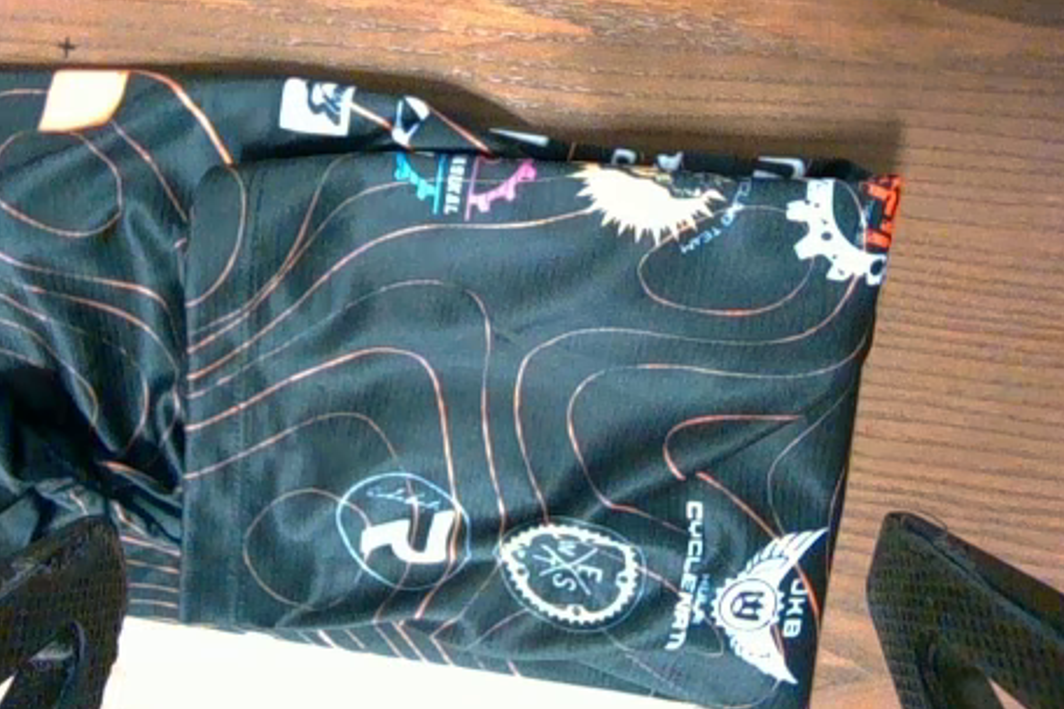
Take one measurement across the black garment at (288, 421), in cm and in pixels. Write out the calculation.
Actual span: about 17.1 cm
Edges: (260, 628), (335, 86)
Span in pixels = sqrt((335 - 260)^2 + (628 - 86)^2) = 547 px
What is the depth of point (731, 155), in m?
0.210
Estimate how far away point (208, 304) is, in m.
0.224
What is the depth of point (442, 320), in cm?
21.1
